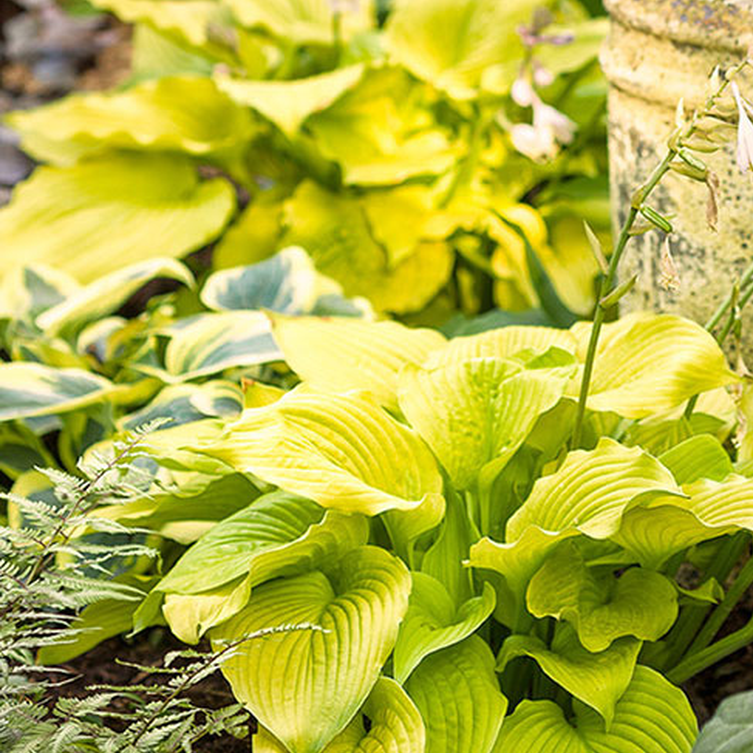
(1) What's the as-the-crow-flies distance from the yellow-green hosta leaf @ (135, 122) to the hosta clump @ (534, 588)?
Solution: 1.01 m.
(2) distance from camera to the hosta clump @ (534, 588)?
Solution: 1.67 m.
(3) Is it more than 0.65 m from the camera to the point at (317, 741)?
Solution: Yes.
(4) Is it the case that the yellow-green hosta leaf @ (135, 122) is closer to the camera than the point at (662, 71)?
Solution: No.
(5) Report the depth value at the point at (183, 201).
Solution: 2.48 m.
(6) Distance from the point at (662, 71) to the point at (285, 229)?
Solution: 0.66 m.
(7) Say whether the point at (285, 229) is located less than 4 m from the camera that shot this.
Solution: Yes.
